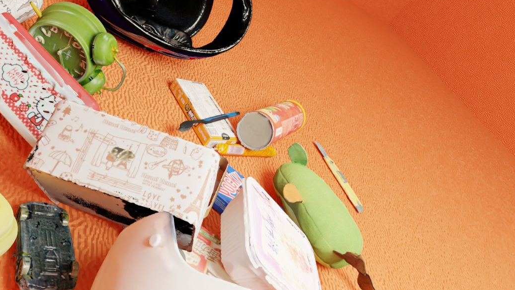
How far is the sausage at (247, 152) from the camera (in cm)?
82.5
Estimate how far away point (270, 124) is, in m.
0.846
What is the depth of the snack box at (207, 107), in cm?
83.6
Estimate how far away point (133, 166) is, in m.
0.474
